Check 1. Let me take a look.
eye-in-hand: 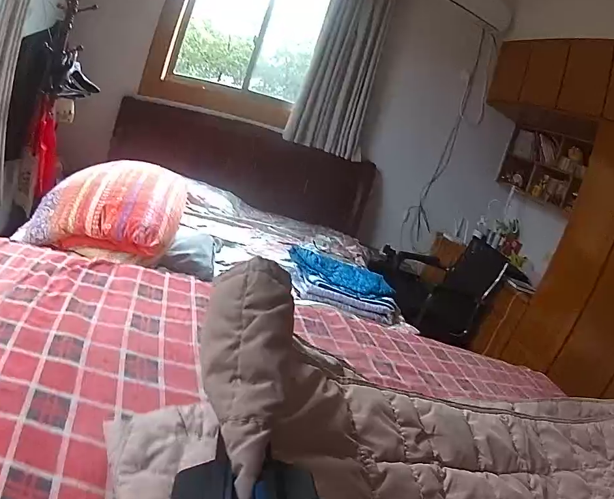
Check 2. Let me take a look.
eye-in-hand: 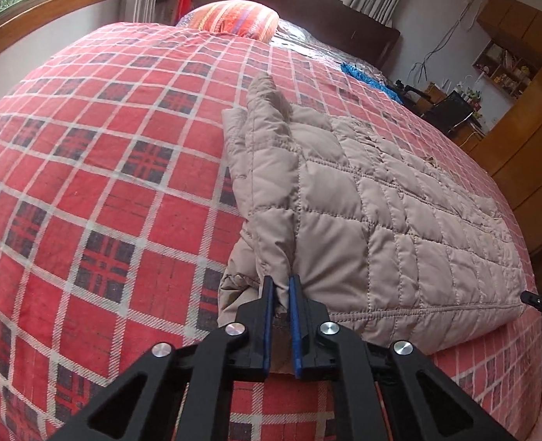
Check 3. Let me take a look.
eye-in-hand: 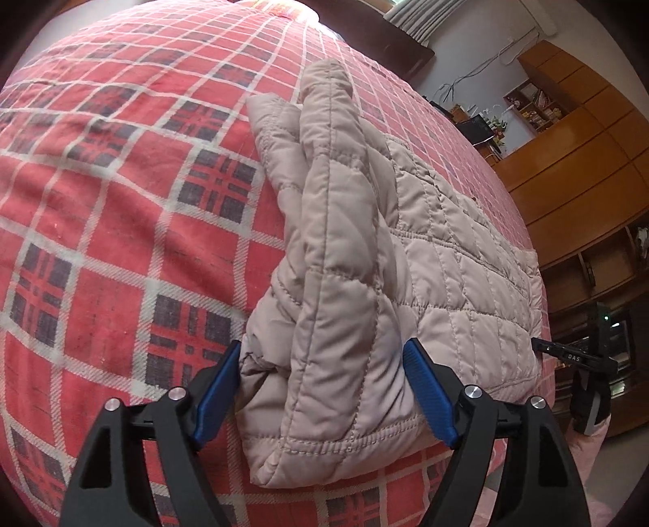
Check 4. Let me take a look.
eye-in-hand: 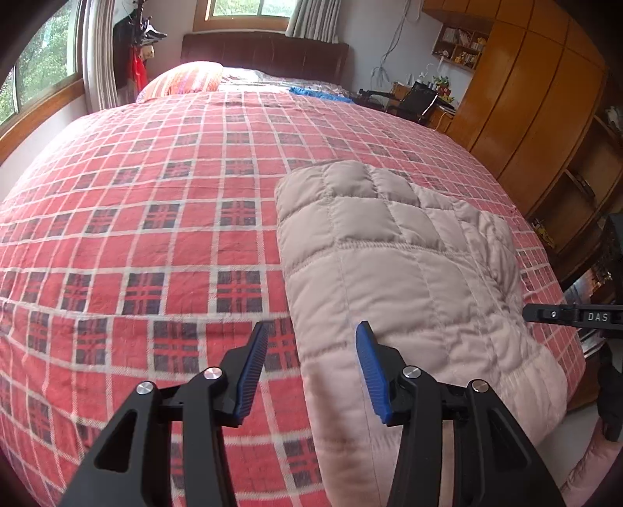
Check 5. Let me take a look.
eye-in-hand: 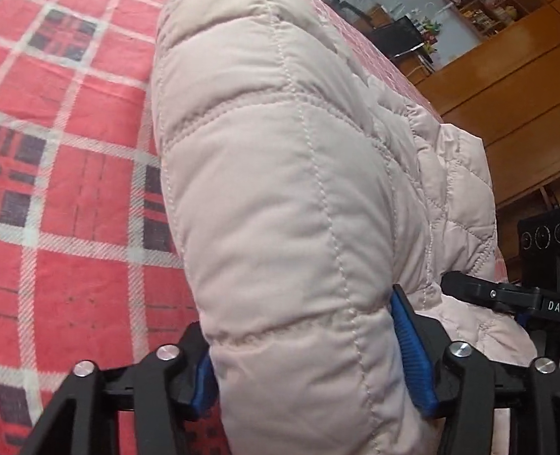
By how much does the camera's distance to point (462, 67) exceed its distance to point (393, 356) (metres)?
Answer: 1.58
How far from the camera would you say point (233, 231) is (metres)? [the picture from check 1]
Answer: 2.08
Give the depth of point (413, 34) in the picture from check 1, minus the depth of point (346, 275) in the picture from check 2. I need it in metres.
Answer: 2.56
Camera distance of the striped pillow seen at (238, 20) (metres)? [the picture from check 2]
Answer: 0.89
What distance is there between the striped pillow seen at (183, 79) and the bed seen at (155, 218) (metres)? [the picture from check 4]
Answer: 1.35
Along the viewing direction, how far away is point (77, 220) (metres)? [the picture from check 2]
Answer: 0.14
